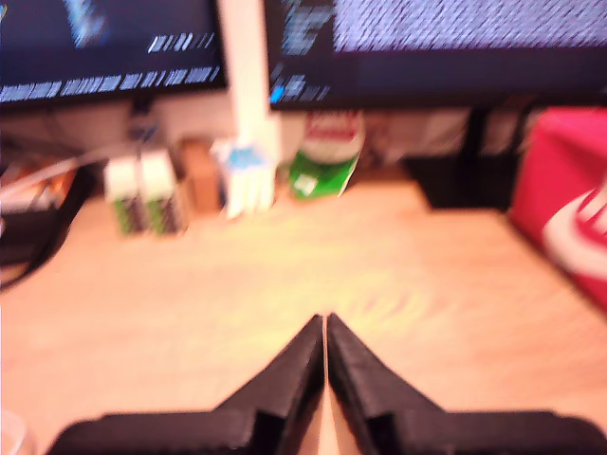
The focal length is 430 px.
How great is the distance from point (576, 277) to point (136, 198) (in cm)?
42.4

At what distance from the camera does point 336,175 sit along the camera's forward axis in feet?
1.84

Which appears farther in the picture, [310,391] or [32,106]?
[32,106]

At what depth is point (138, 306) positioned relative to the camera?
1.187 ft

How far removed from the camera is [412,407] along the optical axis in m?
0.08

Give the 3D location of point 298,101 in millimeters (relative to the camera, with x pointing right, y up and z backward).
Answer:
(-18, 148, -470)

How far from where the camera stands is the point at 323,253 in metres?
0.43

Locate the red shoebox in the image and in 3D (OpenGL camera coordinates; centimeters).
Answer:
[563, 213], at (22.3, 2.0, -38.5)

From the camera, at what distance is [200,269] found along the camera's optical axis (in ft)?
1.34

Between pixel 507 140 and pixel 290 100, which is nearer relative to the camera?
pixel 290 100

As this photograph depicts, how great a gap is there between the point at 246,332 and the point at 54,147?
1.371ft

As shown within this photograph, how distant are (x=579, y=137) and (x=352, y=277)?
8.95 inches

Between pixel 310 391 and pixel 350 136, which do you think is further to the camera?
pixel 350 136

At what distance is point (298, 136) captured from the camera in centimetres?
59.2

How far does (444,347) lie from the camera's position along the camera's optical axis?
0.31 m

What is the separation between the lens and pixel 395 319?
33.9 cm

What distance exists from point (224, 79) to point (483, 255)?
1.153 feet

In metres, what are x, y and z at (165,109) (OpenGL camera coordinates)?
(-0.199, 0.170, -0.576)
